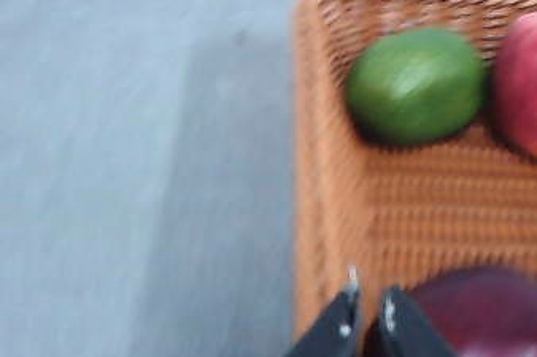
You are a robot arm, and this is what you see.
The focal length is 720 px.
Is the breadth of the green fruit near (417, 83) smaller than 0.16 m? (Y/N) Y.
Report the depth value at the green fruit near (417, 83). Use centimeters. Roughly 33.9 cm.
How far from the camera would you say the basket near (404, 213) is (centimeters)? Roughly 33.2 cm.
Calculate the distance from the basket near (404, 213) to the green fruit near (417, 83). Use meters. Roughly 0.061 m.
